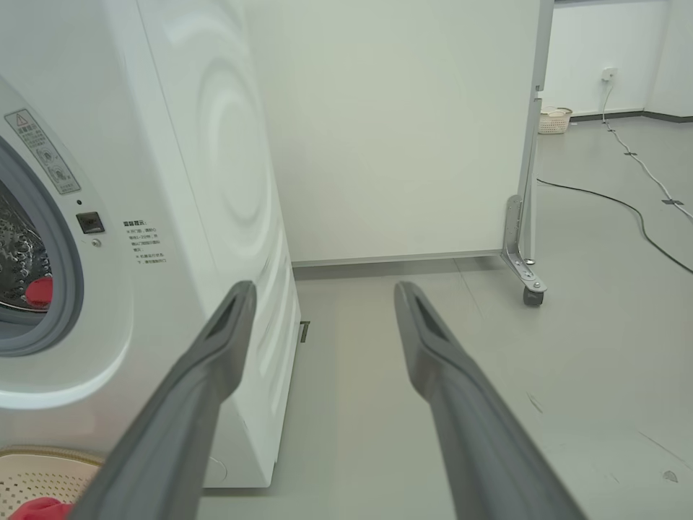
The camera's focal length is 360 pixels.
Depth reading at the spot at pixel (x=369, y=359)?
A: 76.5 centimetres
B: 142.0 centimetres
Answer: A
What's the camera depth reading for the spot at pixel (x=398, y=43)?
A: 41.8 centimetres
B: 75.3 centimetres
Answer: B
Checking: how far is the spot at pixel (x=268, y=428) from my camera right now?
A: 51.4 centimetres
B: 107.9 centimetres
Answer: A
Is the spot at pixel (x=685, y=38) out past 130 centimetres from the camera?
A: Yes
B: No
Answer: A
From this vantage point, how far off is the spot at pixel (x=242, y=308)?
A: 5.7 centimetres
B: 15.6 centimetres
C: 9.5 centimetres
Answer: C
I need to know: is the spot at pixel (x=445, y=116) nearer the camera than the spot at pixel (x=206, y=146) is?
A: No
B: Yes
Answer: A
